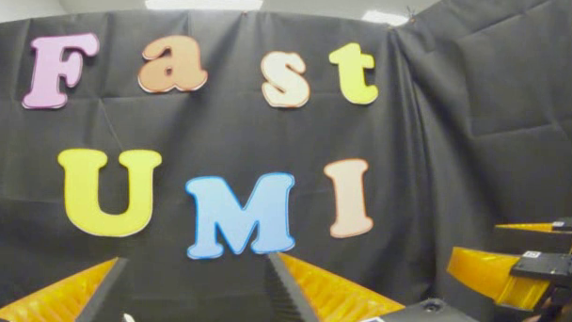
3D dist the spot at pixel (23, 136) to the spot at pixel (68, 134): 19.1 cm
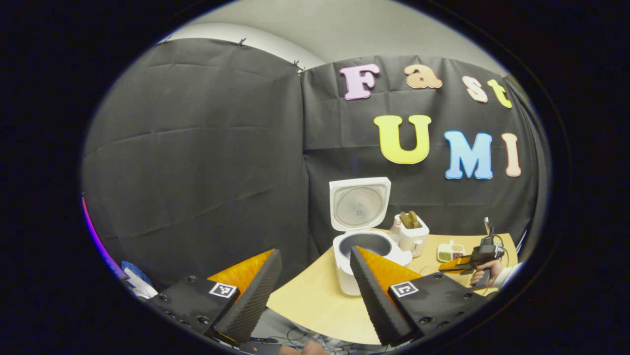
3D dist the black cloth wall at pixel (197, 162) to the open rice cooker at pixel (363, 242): 87.0 cm
